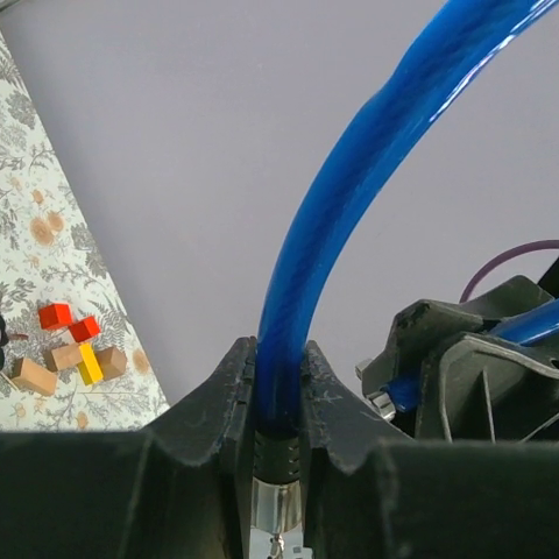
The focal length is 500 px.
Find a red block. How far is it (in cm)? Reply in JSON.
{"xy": [56, 313], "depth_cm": 59.0}
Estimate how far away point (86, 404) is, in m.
0.61
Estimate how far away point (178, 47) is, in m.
0.72
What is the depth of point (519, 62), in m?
0.65
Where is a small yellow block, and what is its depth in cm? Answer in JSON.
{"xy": [90, 372], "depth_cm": 62.6}
